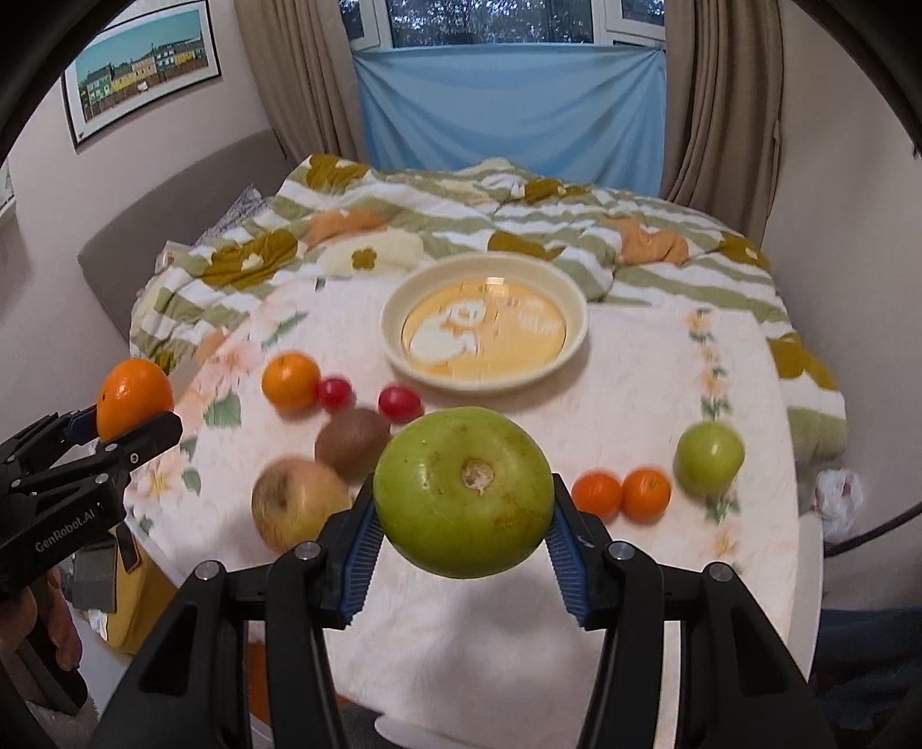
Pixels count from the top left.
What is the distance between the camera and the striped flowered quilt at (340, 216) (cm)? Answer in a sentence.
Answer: The camera's distance to the striped flowered quilt comes out to 87.7 cm.
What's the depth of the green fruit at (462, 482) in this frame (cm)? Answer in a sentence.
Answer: The green fruit at (462, 482) appears at a camera distance of 8.5 cm.
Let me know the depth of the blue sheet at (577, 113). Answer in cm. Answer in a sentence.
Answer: The photo places the blue sheet at (577, 113) at a depth of 101.9 cm.
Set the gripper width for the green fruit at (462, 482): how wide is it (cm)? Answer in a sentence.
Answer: To fit around the green fruit at (462, 482), the fingers should spread 4.8 cm.
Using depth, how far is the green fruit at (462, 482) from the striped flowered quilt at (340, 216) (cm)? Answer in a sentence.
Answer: Measured point to point, the green fruit at (462, 482) and the striped flowered quilt at (340, 216) are 101.1 cm apart.
